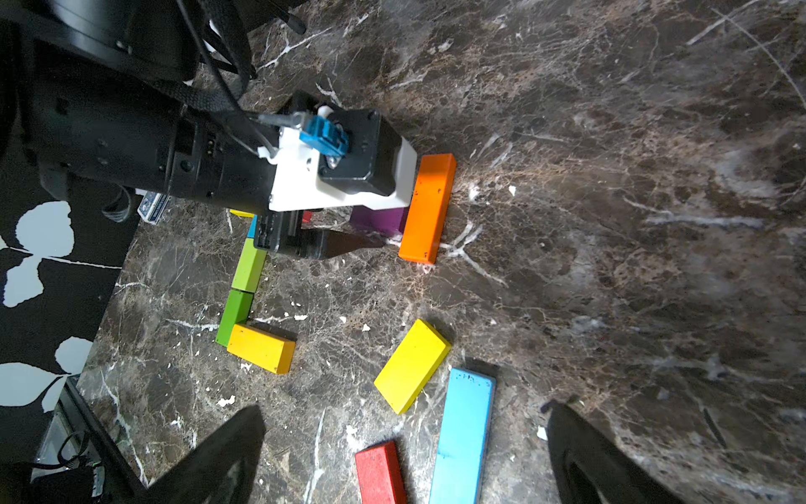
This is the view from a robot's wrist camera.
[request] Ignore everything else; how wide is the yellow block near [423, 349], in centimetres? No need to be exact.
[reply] 3 cm.
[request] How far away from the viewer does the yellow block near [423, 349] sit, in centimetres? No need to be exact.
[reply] 21 cm.
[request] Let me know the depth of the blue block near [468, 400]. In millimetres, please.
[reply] 186 mm.
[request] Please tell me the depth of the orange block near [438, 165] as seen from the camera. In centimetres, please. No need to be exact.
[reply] 24 cm.
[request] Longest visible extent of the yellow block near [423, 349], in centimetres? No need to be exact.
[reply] 6 cm.
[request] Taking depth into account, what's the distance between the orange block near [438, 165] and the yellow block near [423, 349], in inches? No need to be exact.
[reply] 6 in.
